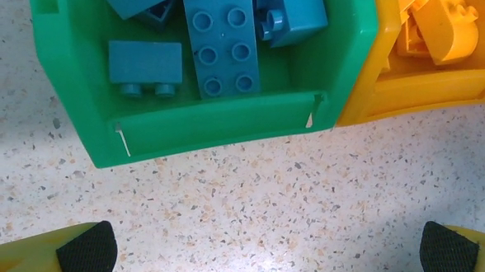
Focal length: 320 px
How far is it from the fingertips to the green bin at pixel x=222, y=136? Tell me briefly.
roughly 0.071 m
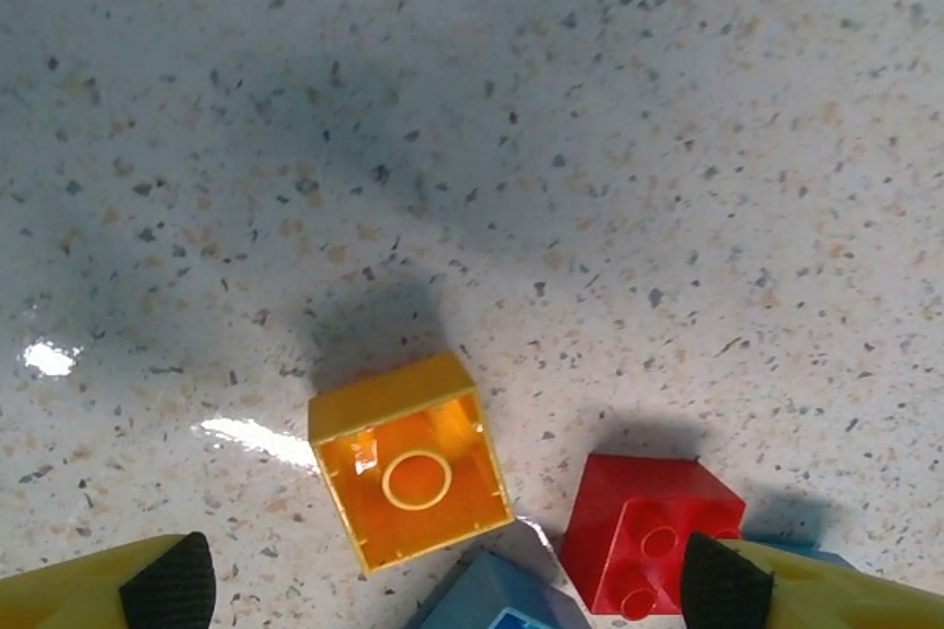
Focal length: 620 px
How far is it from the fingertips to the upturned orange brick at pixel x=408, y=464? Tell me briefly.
roughly 0.031 m
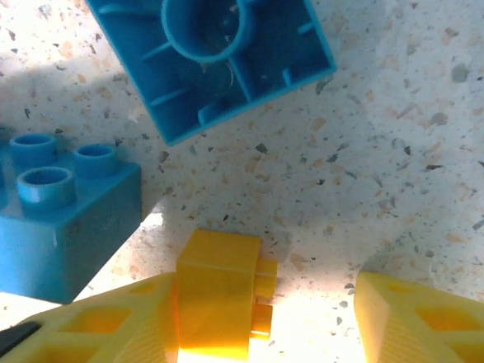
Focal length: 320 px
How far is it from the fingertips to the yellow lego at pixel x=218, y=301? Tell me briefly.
roughly 0.018 m
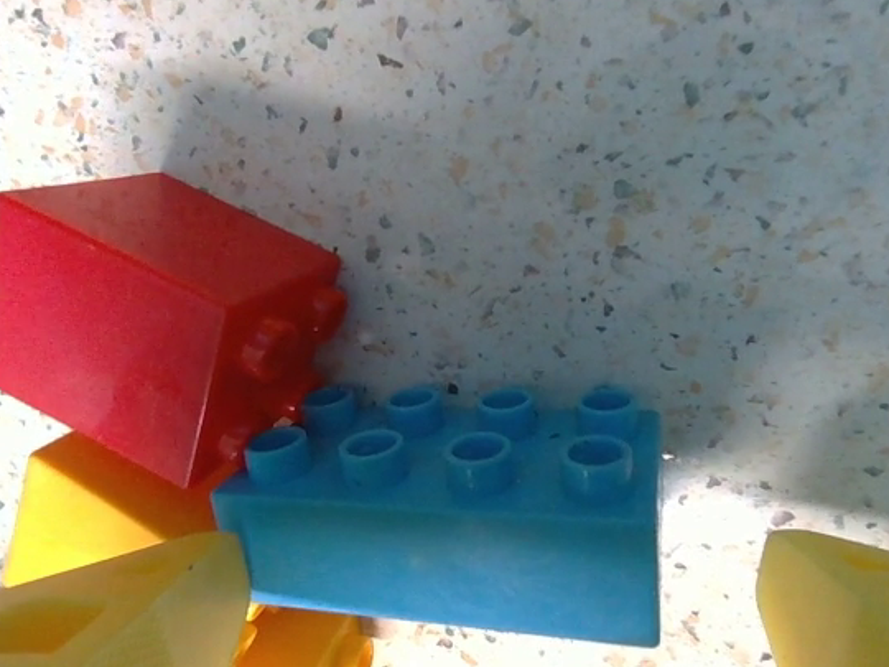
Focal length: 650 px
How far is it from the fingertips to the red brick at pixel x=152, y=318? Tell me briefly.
roughly 0.059 m
